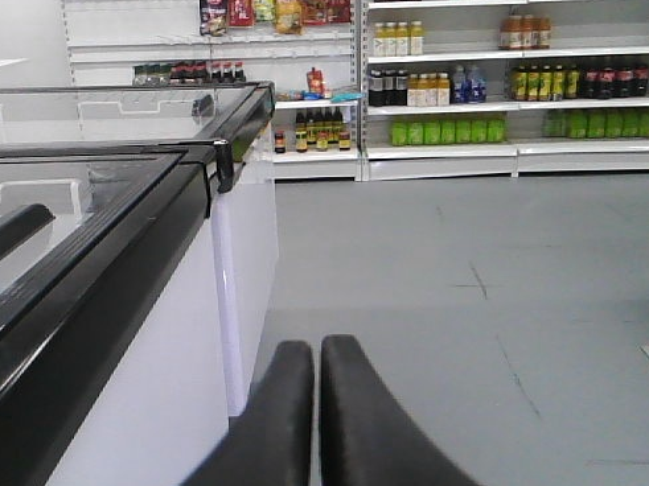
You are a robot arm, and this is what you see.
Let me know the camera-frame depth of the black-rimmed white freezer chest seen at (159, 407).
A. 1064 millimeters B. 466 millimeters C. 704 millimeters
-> C
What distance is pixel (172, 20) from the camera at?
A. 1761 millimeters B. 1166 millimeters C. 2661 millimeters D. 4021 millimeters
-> D
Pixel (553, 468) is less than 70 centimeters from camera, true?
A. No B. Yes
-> A
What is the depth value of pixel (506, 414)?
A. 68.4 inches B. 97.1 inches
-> A
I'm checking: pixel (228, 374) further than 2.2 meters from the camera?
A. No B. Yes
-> A
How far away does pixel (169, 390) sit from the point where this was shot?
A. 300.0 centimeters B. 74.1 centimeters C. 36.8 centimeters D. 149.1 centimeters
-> B
